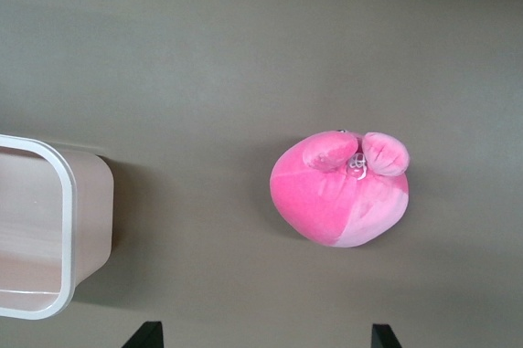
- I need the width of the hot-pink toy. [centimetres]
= 17.9
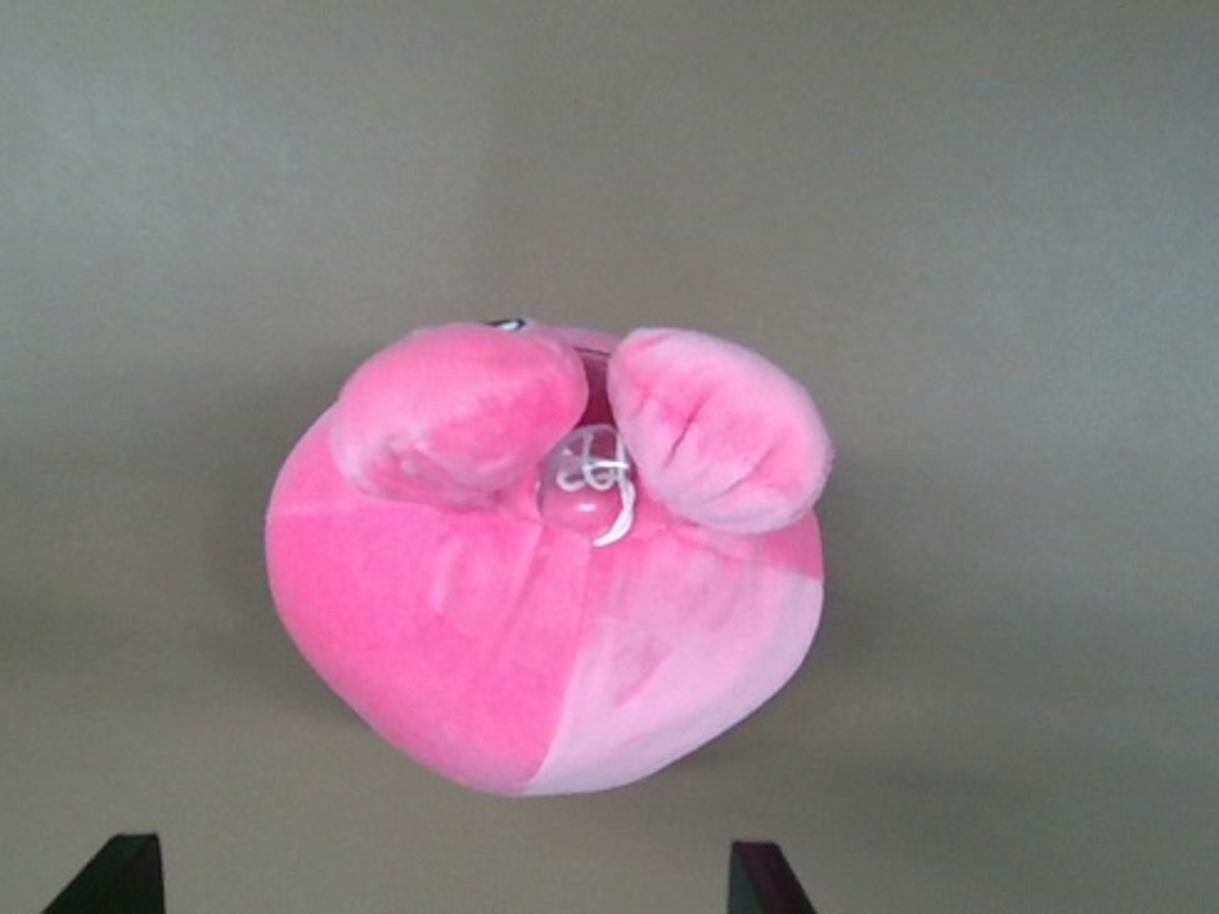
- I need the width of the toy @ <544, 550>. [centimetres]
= 17.6
